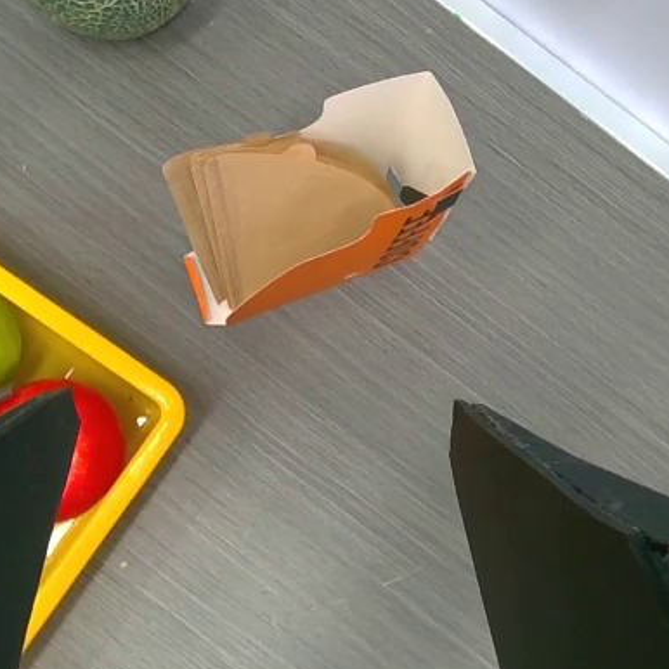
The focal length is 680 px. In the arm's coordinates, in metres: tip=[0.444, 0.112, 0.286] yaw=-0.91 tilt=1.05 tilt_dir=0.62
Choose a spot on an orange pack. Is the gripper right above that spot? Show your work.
Orange pack: pixel (290, 215)
Spot straight below the gripper: (232, 437)
Offset right in the image ~ 0.028 m
Offset up in the image ~ 0.119 m
Image right, in the arm's axes = (cos(yaw), sin(yaw)) = (cos(-0.91), sin(-0.91)) = (0.614, -0.790)
Image up, in the arm's axes = (-sin(yaw), cos(yaw)) = (0.790, 0.614)
Move = offset right * image right + offset up * image up = 0.028 * (0.614, -0.790) + 0.119 * (0.790, 0.614) = (0.111, 0.051) m
New position = tip + move = (0.444, 0.112) + (0.111, 0.051) = (0.555, 0.163) m
Length of the move = sqrt(0.111**2 + 0.051**2) = 0.122 m
Lined up (within 0.02 m)? 0.122 >= 0.02, so no
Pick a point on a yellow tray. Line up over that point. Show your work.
Yellow tray: pixel (142, 415)
Spot straight below the gripper: (232, 437)
Offset right in the image ~ -0.054 m
Offset up in the image ~ 0.012 m
Image right, in the arm's axes = (cos(yaw), sin(yaw)) = (cos(-0.91), sin(-0.91)) = (0.614, -0.790)
Image up, in the arm's axes = (-sin(yaw), cos(yaw)) = (0.790, 0.614)
Move = offset right * image right + offset up * image up = -0.054 * (0.614, -0.790) + 0.012 * (0.790, 0.614) = (-0.024, 0.050) m
New position = tip + move = (0.444, 0.112) + (-0.024, 0.050) = (0.420, 0.162) m
Length of the move = sqrt((-0.024)**2 + 0.050**2) = 0.055 m
Already lined up (within 0.02 m)? 0.055 >= 0.02, so no
